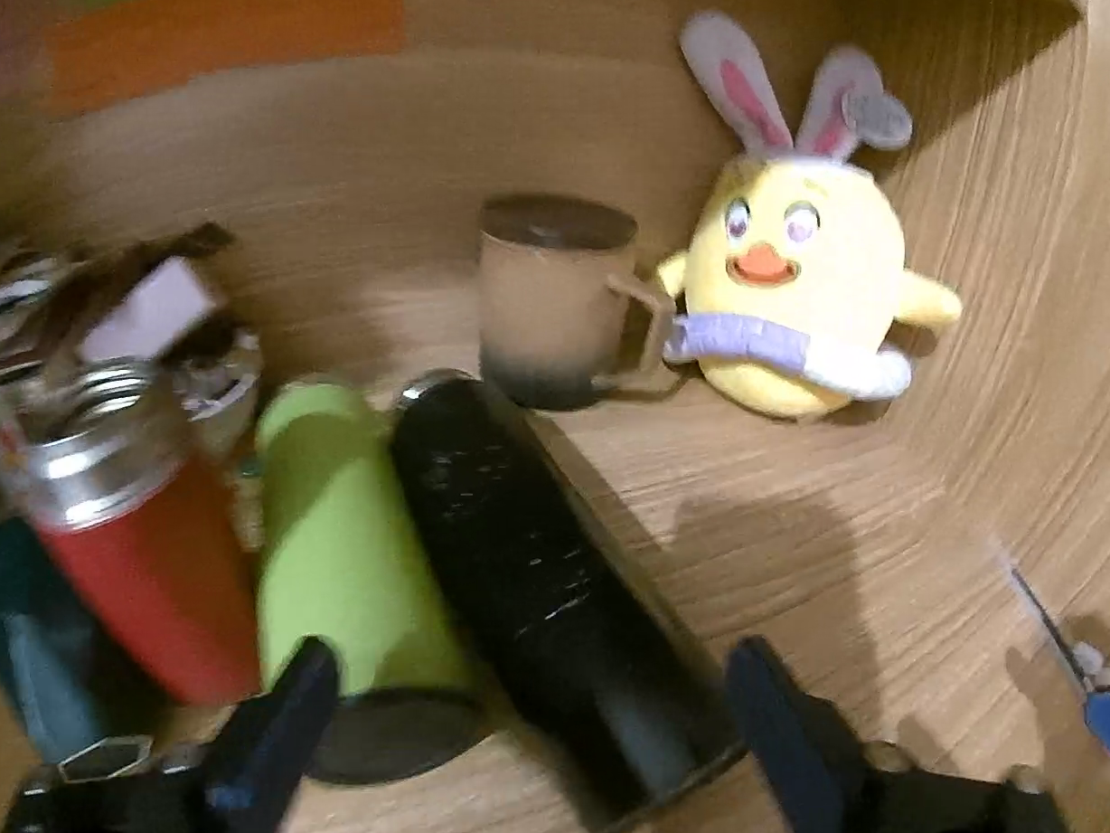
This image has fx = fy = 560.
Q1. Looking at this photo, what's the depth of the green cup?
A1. I'd estimate 0.163 m.

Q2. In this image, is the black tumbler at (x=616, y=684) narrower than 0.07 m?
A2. Yes.

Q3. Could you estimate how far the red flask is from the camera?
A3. Maybe 0.115 m.

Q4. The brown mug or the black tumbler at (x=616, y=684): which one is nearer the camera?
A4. The black tumbler.

